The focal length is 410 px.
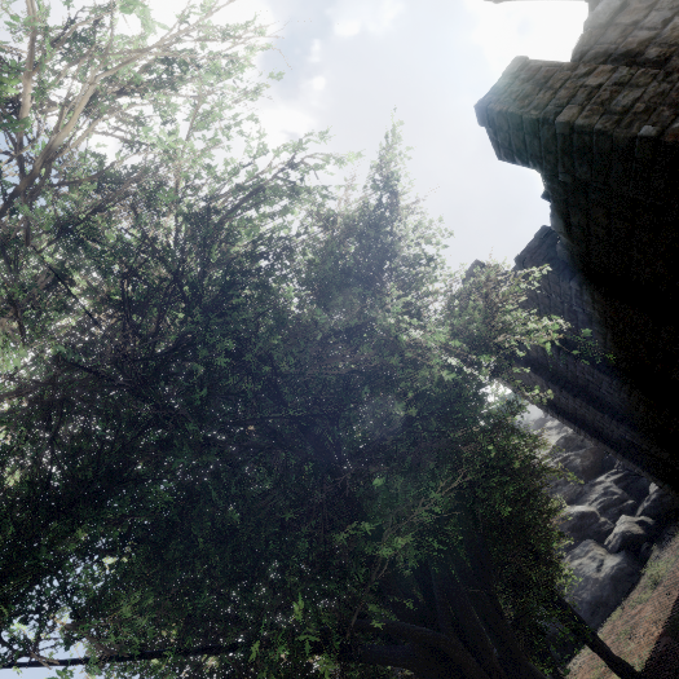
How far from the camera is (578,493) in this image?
3109 cm

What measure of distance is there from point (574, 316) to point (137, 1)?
1398 centimetres

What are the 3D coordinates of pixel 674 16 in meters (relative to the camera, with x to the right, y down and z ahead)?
(5.80, -5.55, 7.03)

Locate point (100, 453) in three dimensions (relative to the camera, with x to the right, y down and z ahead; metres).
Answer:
(-1.60, 0.78, 2.87)

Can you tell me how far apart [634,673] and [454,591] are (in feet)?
42.0

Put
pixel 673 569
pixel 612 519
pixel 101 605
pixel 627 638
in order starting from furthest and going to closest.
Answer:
pixel 612 519 > pixel 673 569 > pixel 627 638 > pixel 101 605

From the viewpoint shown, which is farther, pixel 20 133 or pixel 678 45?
pixel 678 45

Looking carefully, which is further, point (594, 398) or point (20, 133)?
point (594, 398)

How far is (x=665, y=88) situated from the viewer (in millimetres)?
6184

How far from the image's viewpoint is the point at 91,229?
3.22 metres

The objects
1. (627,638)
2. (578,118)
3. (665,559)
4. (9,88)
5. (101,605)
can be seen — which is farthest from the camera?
(665,559)

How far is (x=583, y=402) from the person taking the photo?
17.5m

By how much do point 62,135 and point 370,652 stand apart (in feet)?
19.2

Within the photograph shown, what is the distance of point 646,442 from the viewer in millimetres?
16062

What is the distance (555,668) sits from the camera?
18715 mm

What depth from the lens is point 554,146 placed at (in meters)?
7.40

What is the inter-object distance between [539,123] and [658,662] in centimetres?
1677

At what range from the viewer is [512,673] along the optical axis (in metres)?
5.51

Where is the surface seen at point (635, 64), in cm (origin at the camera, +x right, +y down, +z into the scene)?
(508, -469, 697)

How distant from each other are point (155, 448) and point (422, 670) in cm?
415

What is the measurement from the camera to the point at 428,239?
730 centimetres

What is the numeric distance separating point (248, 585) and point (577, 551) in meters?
31.3

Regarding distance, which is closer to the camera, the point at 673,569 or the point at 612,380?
the point at 612,380
